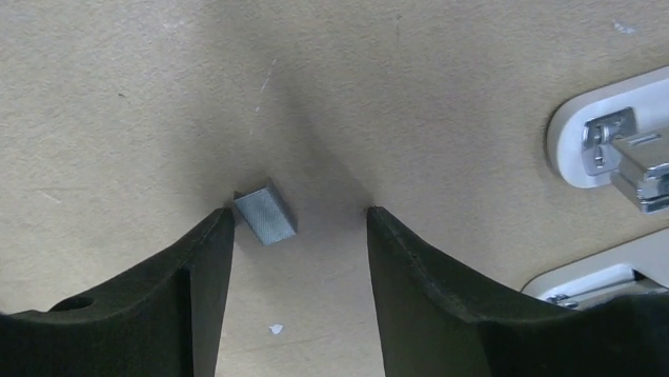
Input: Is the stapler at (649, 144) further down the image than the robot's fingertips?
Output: No.
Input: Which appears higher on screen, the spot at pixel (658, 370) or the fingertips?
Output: In the image, the fingertips appear higher than the spot at pixel (658, 370).
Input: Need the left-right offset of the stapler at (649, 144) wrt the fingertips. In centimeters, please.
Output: Looks like 9.1 cm right.
